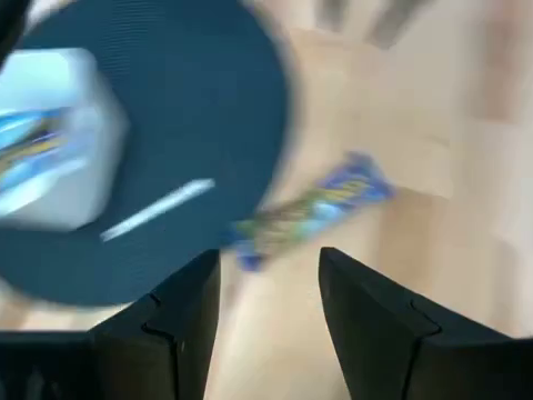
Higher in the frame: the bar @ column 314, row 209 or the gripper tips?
the bar @ column 314, row 209
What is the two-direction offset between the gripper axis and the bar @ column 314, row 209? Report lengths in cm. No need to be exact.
right by 5, then down by 5
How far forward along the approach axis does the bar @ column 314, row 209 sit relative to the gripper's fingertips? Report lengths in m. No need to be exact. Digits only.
0.19
